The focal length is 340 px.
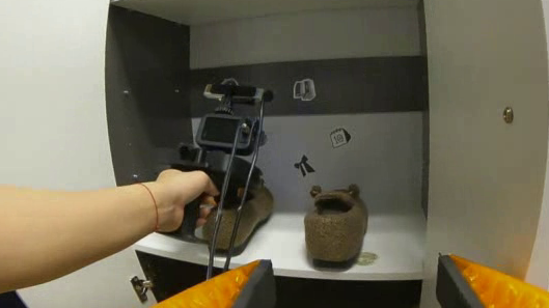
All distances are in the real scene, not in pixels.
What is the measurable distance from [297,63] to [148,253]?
526 millimetres

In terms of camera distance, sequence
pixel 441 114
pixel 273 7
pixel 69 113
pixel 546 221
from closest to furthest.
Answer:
pixel 546 221 → pixel 441 114 → pixel 69 113 → pixel 273 7

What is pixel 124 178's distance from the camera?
54.4cm

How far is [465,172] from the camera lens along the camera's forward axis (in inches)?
7.84

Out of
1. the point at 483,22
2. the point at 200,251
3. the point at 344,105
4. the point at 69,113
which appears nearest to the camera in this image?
the point at 483,22

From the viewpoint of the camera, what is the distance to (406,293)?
1.961 ft

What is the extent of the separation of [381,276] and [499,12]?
15.43 inches

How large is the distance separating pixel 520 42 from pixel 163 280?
69.0cm

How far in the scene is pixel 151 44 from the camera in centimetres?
59.2

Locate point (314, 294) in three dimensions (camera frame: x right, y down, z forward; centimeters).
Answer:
(6.7, 34.0, 64.9)

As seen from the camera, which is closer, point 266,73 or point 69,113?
point 69,113

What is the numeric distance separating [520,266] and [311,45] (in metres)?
0.637

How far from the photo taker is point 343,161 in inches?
26.96

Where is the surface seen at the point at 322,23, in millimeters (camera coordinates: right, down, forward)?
(92, -310, 643)

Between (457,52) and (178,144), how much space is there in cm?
62.2

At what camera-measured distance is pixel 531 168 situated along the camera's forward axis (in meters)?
0.102

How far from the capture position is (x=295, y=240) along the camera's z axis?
21.25 inches

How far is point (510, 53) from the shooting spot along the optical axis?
0.367 feet

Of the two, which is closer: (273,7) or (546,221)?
(546,221)

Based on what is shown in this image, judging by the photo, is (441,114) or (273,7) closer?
(441,114)

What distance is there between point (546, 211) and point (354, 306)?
1.928ft

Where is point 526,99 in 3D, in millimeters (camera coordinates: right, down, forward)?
(100, -23, 103)

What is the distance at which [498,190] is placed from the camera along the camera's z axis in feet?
0.455
